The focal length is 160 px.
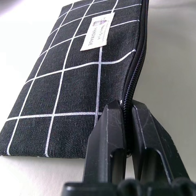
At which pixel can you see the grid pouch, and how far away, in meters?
(78, 81), 0.133 meters

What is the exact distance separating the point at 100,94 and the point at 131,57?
0.116 ft

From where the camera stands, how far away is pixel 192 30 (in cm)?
19.6

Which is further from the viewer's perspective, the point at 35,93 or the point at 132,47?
the point at 35,93

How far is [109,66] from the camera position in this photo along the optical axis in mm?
127

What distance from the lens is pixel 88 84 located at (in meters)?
0.126

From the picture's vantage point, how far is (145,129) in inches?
2.59

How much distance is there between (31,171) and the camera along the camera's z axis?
12.9cm

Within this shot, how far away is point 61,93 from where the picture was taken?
13.5 cm

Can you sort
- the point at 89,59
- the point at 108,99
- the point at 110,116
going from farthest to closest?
the point at 89,59
the point at 108,99
the point at 110,116

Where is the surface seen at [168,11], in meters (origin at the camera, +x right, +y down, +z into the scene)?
(0.102, -0.126, 0.226)

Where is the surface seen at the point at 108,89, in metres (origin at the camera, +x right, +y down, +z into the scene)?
(0.008, -0.006, 0.116)

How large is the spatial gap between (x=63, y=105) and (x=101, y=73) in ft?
0.125

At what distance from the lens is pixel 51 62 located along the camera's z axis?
0.548ft

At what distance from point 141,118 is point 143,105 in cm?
1.1

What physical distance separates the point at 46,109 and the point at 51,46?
0.089 metres

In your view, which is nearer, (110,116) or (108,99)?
(110,116)

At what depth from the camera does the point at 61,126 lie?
0.118m
